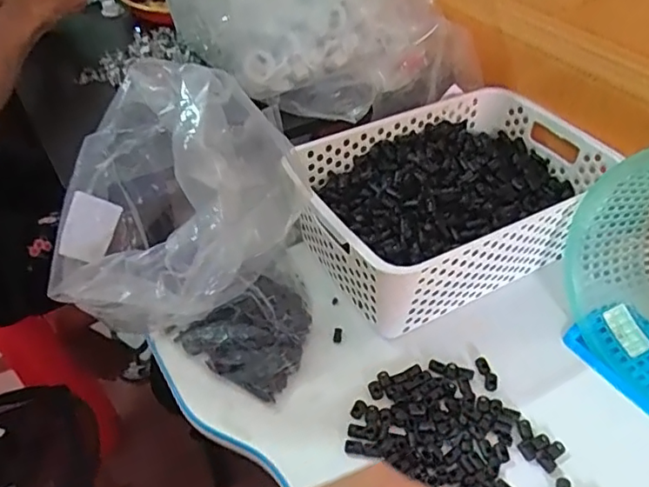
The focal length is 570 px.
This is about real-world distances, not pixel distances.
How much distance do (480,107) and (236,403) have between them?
1.551ft

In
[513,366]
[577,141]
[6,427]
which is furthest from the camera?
[6,427]

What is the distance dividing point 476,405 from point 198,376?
24.8 centimetres

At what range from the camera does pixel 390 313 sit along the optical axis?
532 mm

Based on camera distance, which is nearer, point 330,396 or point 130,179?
point 330,396

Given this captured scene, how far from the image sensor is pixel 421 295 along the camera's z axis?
0.52m

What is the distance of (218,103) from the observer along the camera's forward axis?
47.5cm

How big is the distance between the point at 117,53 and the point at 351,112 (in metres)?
0.34

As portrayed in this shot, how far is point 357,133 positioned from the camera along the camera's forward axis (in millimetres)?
642

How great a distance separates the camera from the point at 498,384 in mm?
517

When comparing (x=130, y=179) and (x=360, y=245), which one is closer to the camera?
(x=360, y=245)

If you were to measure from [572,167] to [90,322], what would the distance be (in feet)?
2.83

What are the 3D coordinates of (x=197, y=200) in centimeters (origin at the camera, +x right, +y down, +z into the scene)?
(-10.4, -3.5, 46.6)

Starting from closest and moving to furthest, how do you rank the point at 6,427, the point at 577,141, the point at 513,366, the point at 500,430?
the point at 500,430 < the point at 513,366 < the point at 577,141 < the point at 6,427

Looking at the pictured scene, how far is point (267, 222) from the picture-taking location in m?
0.50

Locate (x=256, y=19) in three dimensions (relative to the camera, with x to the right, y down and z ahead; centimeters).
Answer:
(-8.1, -26.6, 68.2)

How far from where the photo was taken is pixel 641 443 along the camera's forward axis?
0.48 meters

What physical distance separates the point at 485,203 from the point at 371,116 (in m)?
0.17

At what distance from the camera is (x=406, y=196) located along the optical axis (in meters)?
0.60

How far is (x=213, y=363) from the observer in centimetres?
52.2

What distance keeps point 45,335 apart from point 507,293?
81.9 centimetres

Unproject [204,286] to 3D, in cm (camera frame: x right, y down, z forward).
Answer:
(-9.5, 3.4, 45.7)

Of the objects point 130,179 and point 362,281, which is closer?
point 362,281
